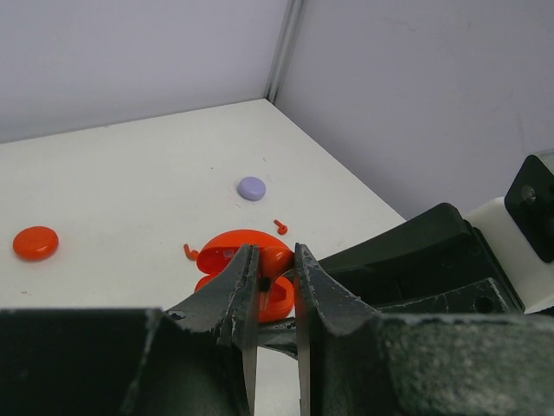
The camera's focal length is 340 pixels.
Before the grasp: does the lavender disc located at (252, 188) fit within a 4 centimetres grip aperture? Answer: no
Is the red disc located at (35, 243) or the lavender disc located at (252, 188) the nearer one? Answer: red disc
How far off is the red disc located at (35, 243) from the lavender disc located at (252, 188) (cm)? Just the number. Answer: 32.9
